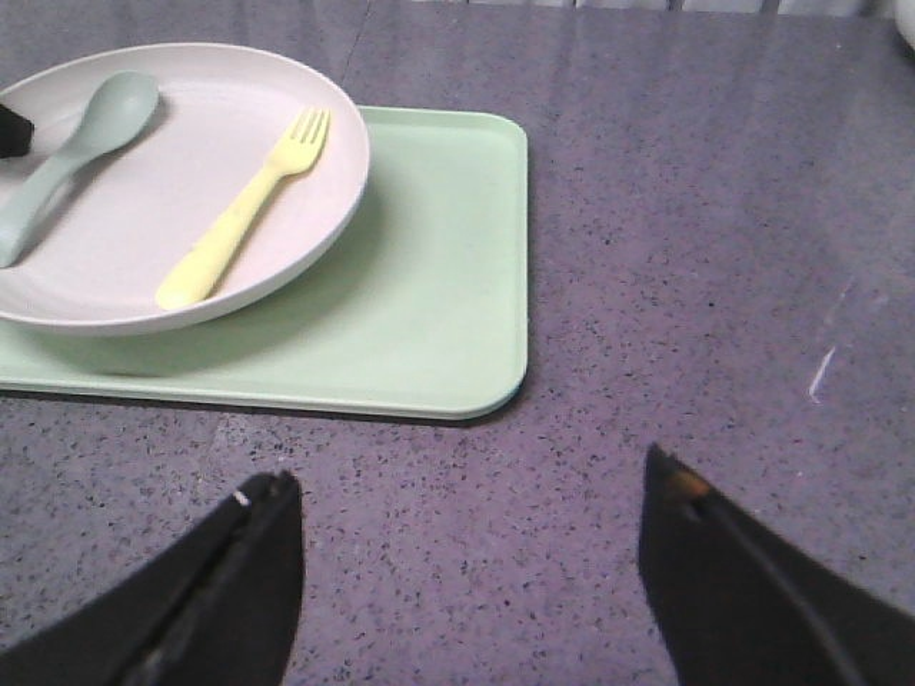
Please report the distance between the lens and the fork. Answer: Approximately 364 millimeters
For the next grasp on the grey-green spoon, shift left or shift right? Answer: Left
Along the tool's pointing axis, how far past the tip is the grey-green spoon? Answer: Approximately 366 millimeters
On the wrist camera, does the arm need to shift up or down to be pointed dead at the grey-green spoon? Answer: Up
